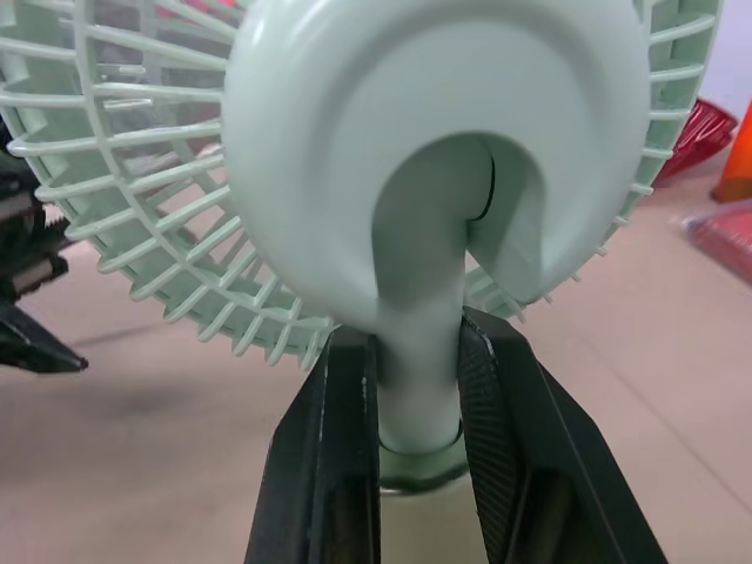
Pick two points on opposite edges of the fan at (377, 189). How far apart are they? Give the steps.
Physical span: about 11.5 cm
Edge pixels: (39, 189), (651, 189)
Span in pixels = 651 - 39 = 612 px
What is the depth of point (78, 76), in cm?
7.6
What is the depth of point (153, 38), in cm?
7.4
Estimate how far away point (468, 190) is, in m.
0.065
